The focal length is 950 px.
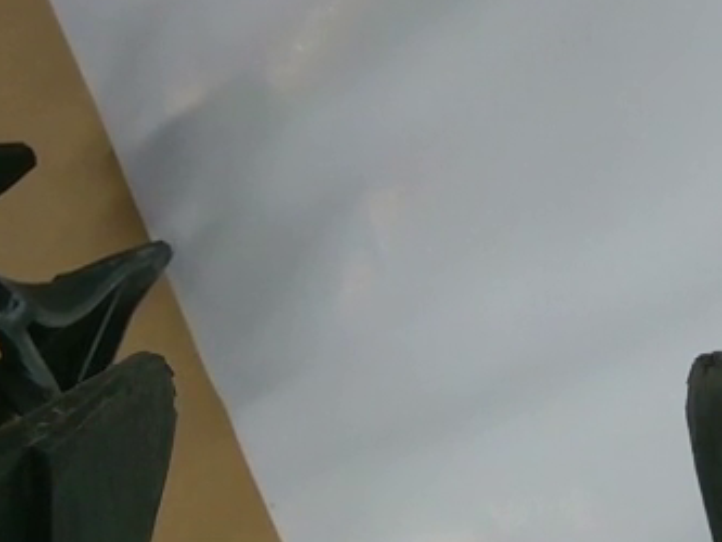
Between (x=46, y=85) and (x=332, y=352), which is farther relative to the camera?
(x=46, y=85)

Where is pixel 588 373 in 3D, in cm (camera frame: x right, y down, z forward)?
(8.3, 3.8, 33.8)

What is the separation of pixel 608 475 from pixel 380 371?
98mm

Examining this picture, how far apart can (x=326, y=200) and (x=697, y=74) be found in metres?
0.149

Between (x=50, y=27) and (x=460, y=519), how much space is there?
27.6cm

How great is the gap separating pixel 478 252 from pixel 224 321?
12.2cm

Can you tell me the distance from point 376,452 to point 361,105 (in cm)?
14.0

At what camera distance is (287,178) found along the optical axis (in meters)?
0.384

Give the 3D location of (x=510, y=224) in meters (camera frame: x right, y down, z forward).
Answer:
(0.055, -0.017, 0.342)

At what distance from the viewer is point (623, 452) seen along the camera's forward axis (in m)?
0.337

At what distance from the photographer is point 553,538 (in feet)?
1.168

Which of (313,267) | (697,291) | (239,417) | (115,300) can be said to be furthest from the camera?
(239,417)

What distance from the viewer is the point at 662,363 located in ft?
1.064

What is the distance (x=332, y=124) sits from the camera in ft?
1.212

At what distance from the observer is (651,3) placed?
0.304m

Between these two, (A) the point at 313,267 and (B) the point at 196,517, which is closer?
(A) the point at 313,267

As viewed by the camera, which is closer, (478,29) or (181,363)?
(478,29)

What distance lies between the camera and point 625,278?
12.80 inches

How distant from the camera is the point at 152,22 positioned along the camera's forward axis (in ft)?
1.314

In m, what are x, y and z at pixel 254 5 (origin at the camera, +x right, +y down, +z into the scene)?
(-0.041, -0.105, 0.376)

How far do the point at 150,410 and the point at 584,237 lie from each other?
0.221 m

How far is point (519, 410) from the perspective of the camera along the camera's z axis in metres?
0.354

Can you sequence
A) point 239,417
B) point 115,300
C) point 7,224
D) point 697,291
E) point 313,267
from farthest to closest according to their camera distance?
point 7,224, point 239,417, point 313,267, point 115,300, point 697,291
